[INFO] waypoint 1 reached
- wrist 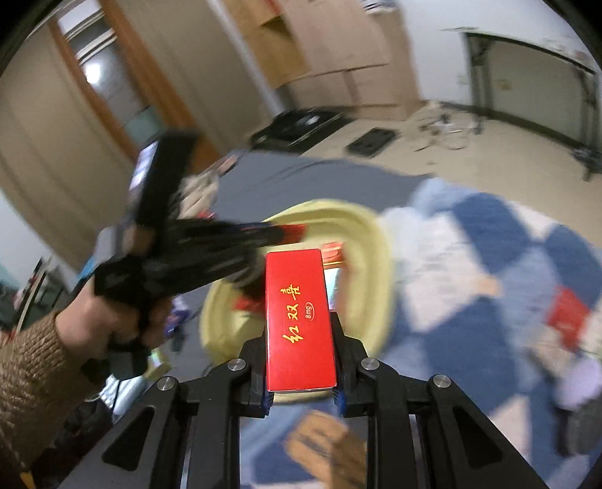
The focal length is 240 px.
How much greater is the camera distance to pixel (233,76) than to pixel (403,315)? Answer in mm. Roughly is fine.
1457 mm
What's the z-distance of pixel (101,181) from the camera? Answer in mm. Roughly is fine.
1341 mm
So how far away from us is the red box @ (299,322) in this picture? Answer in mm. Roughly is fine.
84 mm
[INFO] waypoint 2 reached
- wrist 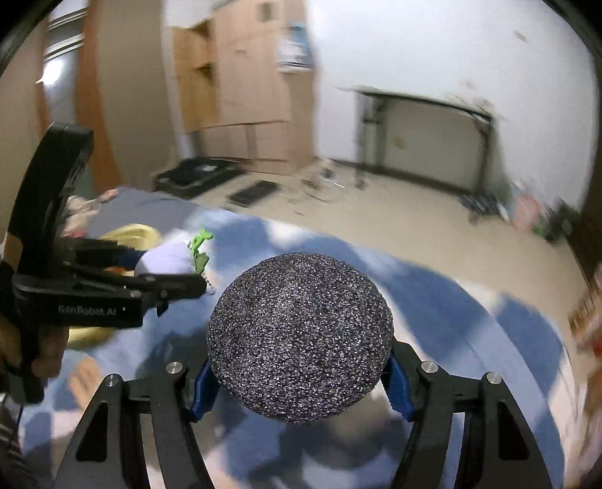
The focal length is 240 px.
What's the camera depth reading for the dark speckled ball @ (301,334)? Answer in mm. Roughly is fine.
75 mm
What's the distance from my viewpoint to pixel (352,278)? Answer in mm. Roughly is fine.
89 mm
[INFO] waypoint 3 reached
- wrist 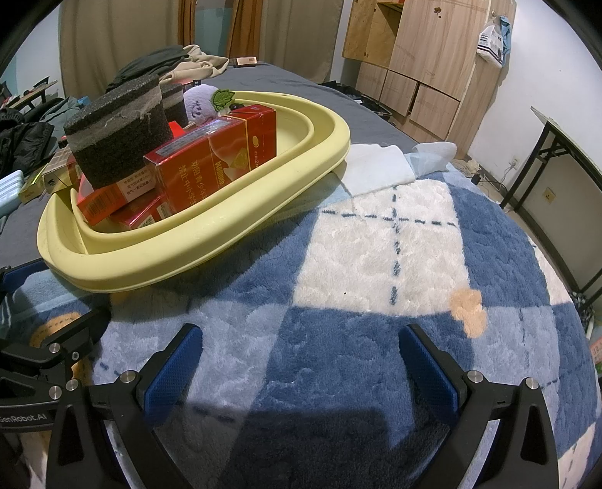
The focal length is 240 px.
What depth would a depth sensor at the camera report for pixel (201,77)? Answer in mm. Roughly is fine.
421 mm
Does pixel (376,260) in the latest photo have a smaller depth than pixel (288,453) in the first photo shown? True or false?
true
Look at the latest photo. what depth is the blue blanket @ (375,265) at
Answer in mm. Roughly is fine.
154 mm
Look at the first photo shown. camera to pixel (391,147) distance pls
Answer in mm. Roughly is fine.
1414 mm
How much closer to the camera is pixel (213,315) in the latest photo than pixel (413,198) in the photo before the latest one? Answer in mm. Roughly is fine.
1392 mm
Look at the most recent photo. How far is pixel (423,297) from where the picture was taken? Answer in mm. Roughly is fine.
141 mm
